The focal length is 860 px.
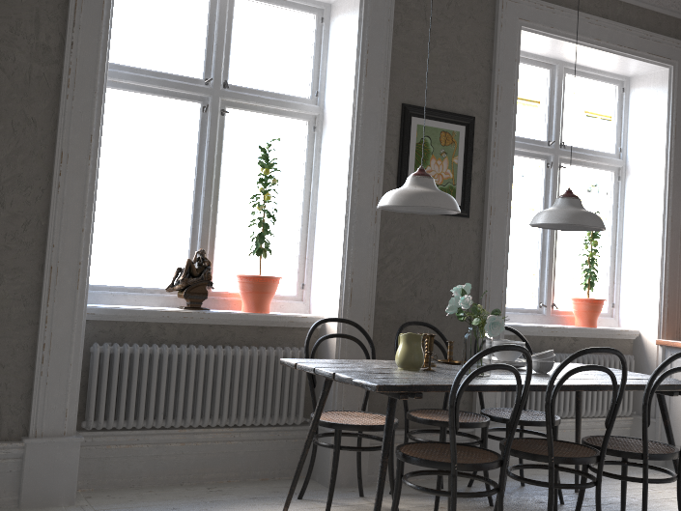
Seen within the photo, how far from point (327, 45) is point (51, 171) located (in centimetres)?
188

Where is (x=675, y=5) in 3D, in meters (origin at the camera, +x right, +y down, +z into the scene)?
(2.38, -1.78, 5.95)

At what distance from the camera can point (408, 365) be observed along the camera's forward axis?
3903mm

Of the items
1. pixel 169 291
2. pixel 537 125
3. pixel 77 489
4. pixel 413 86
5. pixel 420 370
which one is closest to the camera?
pixel 420 370

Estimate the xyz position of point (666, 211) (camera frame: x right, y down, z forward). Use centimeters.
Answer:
(228, -31, 591)

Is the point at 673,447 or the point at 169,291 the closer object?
the point at 673,447

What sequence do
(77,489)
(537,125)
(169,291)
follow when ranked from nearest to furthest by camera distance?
(77,489)
(169,291)
(537,125)

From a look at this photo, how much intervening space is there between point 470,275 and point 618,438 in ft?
4.49

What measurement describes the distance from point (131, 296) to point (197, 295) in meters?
0.35

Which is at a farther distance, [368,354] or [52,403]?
[368,354]

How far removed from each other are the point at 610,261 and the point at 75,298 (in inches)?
153

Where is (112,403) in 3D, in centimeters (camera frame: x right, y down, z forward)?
(-112, 72, 427)

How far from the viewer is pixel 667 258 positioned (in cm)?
591

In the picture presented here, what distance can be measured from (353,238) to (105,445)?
167 cm

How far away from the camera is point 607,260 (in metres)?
6.25

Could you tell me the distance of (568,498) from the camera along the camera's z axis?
4723 mm

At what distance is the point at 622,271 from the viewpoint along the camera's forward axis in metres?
6.22

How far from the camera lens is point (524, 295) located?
409 inches

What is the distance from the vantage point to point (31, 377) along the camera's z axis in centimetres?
399

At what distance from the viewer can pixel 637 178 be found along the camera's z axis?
6.15m

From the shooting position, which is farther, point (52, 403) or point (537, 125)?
point (537, 125)

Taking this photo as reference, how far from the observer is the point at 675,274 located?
19.5 ft

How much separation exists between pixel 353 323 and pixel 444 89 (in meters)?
1.54
